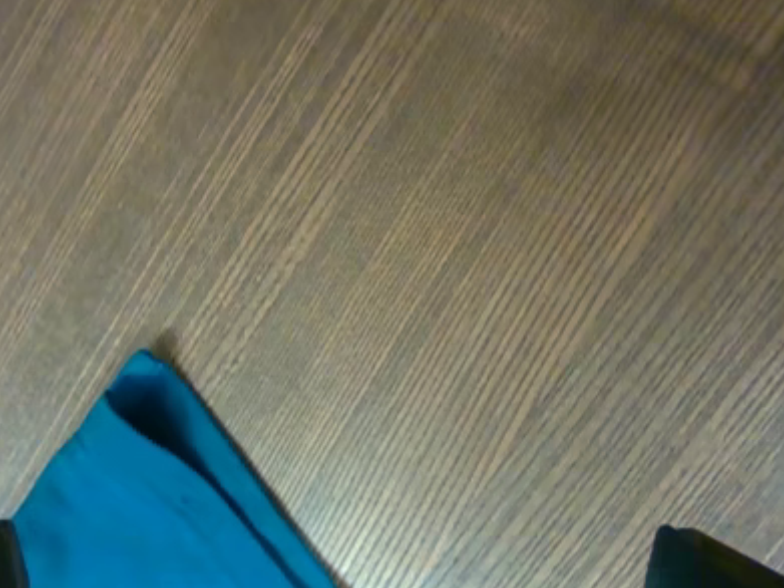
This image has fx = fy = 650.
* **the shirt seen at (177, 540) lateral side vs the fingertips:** left
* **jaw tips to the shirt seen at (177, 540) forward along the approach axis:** 12.5cm
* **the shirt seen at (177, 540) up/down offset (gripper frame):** down: 11.6cm
